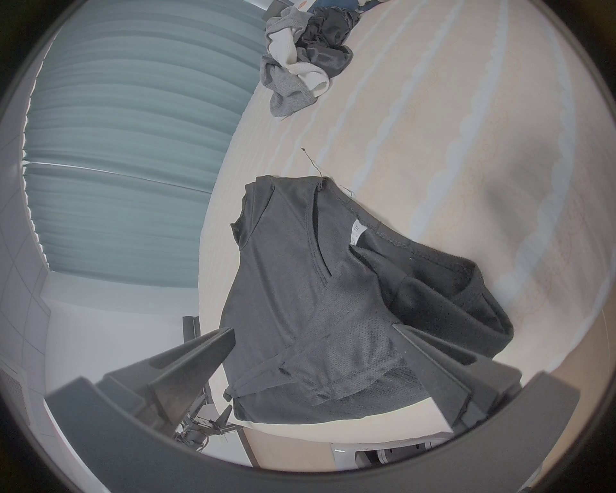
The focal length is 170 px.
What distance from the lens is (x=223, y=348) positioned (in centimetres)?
7.6

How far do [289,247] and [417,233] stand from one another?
160mm

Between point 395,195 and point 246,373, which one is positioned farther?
point 246,373

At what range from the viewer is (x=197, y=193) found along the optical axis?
1.41m

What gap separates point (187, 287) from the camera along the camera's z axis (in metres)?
2.20

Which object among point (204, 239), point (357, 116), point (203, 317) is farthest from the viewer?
point (204, 239)

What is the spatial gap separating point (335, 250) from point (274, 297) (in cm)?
13.1

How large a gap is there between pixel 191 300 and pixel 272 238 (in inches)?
103.73

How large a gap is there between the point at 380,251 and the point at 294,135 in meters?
0.27

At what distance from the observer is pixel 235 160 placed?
26.38 inches

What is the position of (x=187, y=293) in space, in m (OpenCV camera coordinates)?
(-1.838, 0.717, 2.152)

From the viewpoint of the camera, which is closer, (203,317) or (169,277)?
(203,317)

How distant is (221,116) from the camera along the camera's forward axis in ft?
3.46

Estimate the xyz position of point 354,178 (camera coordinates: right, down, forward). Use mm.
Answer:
(49, -70, 163)

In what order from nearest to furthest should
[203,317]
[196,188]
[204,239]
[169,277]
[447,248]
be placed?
[447,248], [203,317], [204,239], [196,188], [169,277]

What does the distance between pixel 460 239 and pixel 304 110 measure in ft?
1.07

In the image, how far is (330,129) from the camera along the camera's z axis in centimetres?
20.1

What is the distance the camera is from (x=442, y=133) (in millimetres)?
95

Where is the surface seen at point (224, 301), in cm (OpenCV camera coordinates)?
(-26.6, 17.7, 48.4)

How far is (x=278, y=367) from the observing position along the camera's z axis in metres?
0.20

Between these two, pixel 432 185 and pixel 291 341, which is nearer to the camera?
pixel 432 185

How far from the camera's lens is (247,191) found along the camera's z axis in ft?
1.29

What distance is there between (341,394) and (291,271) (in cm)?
15.0
